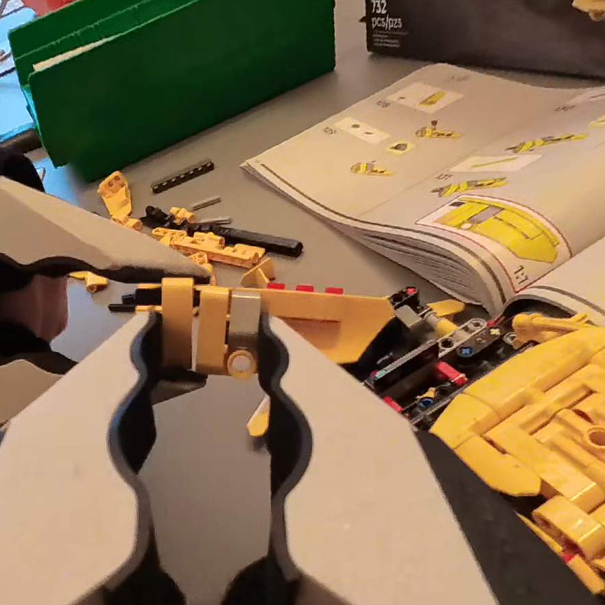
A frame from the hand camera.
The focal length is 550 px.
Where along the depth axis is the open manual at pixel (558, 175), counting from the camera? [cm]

31.7 cm.

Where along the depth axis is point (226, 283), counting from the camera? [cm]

35.5 cm.

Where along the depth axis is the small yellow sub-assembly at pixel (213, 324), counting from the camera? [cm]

14.4 cm.

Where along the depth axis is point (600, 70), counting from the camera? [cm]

43.9 cm.

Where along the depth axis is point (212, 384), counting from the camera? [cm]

28.8 cm.

